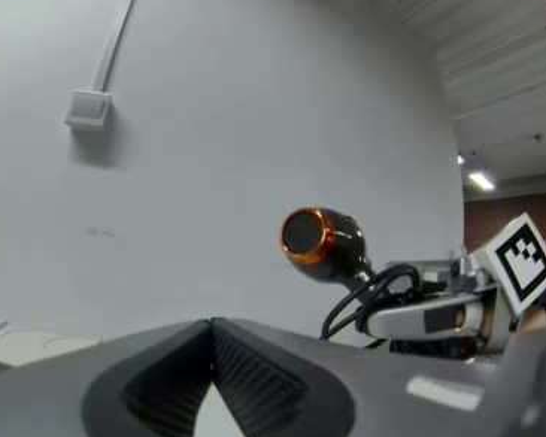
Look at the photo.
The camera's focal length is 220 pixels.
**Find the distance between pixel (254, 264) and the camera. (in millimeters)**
About 561 millimeters

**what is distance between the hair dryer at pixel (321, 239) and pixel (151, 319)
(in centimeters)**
About 41.1 centimeters

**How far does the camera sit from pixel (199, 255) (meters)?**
About 0.487 meters

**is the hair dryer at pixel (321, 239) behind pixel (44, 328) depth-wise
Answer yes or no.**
No

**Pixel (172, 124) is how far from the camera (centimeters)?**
About 46.2 centimeters

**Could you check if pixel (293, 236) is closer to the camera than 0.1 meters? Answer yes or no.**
No

